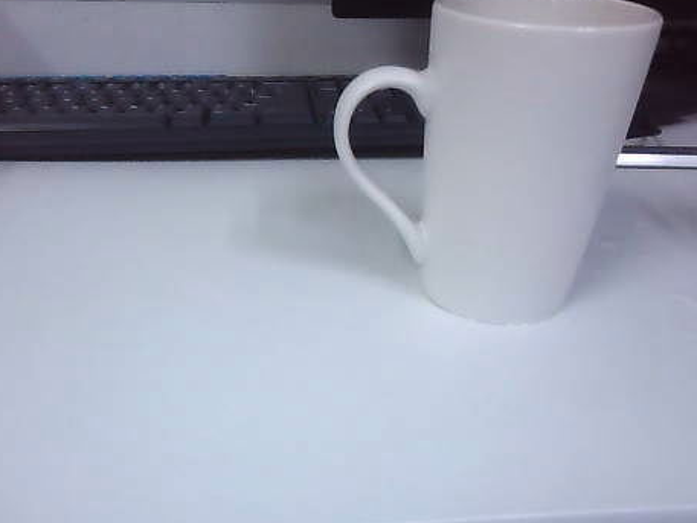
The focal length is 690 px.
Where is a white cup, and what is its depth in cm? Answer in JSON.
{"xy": [526, 150], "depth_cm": 25.9}
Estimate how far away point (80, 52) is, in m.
0.547
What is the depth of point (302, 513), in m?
0.220
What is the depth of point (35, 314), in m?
0.309
